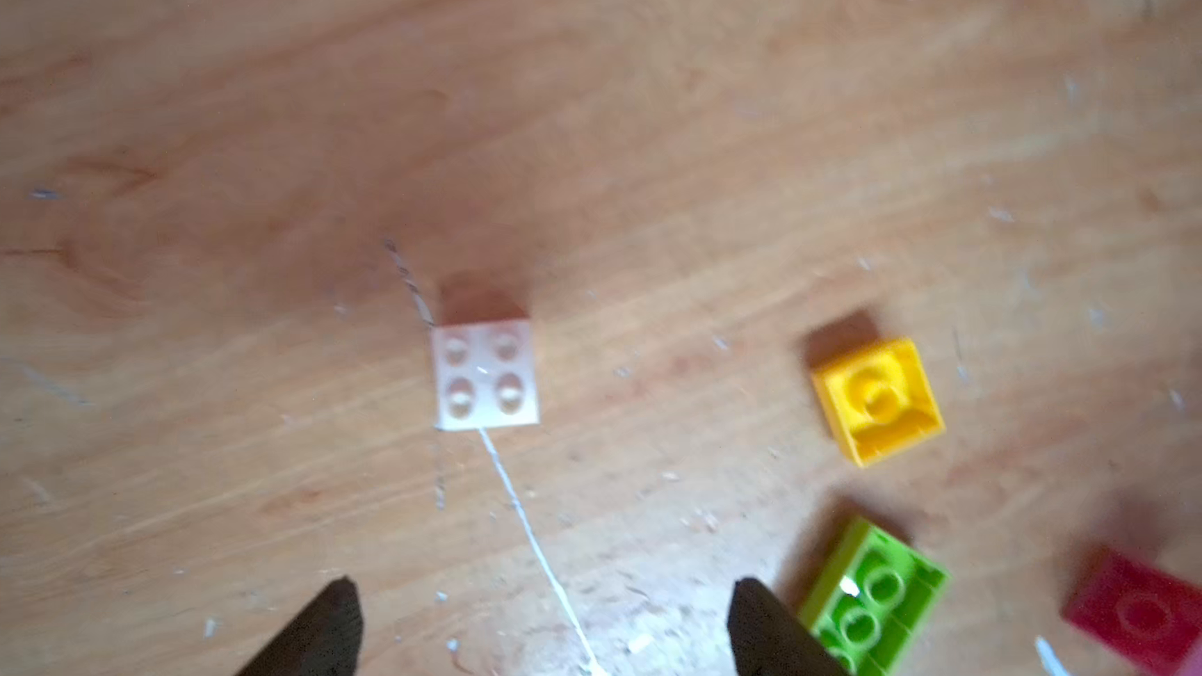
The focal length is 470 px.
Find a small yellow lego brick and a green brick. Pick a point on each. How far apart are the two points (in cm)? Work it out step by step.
Small yellow lego brick: at (875, 392), depth ~ 16.4 cm
Green brick: at (879, 586), depth ~ 16.8 cm
Difference across the image ~ 6.6 cm
Depth difference = 16.8 - 16.4 = 0.4 cm
Straight-line distance = sqrt(difference across the image**2 + depth difference**2) = sqrt(6.6**2 + 0.4**2) = 6.6 cm
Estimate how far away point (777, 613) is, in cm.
8.0
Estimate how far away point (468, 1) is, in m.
0.164
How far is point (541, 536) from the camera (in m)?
0.175
